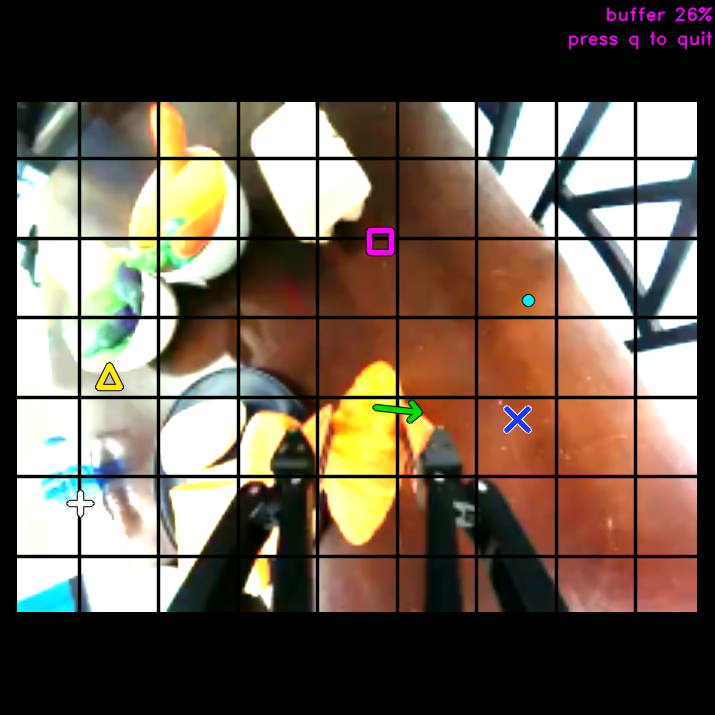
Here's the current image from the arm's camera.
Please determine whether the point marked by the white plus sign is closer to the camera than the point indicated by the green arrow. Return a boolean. False
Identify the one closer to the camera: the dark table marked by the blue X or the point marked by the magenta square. Closer: the dark table marked by the blue X
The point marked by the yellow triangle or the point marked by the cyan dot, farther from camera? The point marked by the yellow triangle is the farther one.
